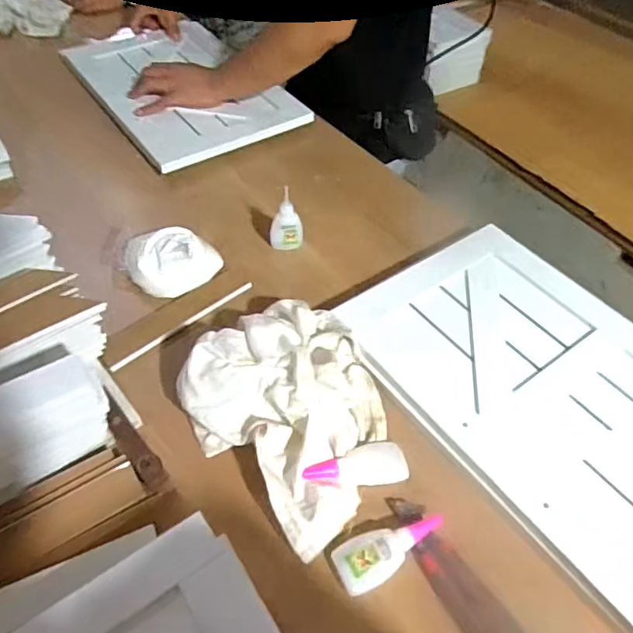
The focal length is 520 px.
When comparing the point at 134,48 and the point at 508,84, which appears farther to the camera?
the point at 508,84

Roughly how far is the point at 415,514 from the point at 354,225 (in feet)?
1.34

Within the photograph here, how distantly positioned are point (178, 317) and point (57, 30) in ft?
2.58

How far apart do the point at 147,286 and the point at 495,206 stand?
1.47 metres

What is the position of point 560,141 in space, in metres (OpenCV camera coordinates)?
(1.114, -0.798, 2.387)

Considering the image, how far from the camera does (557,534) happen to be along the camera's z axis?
43.9cm

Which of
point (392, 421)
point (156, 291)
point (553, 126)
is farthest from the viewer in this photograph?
point (553, 126)

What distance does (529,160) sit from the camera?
246.1 cm

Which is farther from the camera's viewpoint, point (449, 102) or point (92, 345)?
point (449, 102)

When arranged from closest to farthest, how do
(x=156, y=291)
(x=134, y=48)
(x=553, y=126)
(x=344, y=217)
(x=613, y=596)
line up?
1. (x=613, y=596)
2. (x=156, y=291)
3. (x=344, y=217)
4. (x=134, y=48)
5. (x=553, y=126)

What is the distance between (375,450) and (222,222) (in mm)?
386

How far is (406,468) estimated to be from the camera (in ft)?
1.63

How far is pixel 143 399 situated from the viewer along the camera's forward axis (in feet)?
1.77

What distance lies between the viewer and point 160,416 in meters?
0.53

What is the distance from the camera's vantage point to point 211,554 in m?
0.41

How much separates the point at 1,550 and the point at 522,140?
8.461 feet

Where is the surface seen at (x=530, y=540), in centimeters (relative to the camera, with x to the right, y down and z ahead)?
(18.2, 19.0, 44.4)

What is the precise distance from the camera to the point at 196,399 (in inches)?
19.24

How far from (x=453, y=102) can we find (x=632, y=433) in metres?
2.31

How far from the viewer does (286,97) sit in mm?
878

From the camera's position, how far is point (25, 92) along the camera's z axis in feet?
2.79

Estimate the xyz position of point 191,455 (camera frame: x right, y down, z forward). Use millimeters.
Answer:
(-120, 133, 499)
